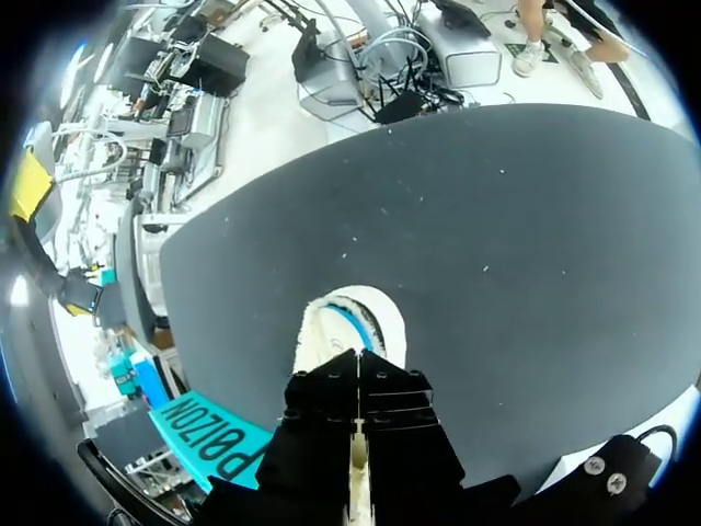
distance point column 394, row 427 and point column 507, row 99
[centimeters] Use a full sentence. The 3D distance between point column 394, row 427 and point column 507, row 99 comes to 106.2 centimeters.
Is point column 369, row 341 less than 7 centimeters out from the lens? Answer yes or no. No
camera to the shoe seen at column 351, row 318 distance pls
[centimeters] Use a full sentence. From where the picture was taken, the shoe seen at column 351, row 318 is about 15.3 centimeters away.
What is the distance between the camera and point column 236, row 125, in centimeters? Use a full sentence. The range from the camera to point column 236, row 125 is 128.7 centimeters.
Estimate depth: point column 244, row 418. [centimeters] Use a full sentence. The distance from the camera to point column 244, row 418 is 32.9 centimeters.
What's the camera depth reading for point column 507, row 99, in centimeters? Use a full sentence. Relative to the camera, point column 507, row 99 sits at a depth of 57.9 centimeters.
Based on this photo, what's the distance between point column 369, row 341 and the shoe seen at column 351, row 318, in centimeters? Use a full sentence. The distance of point column 369, row 341 from the shoe seen at column 351, row 318 is about 2.0 centimeters.
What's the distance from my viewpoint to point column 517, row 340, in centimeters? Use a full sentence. The estimated depth of point column 517, row 340 from the camera is 15.0 centimeters.
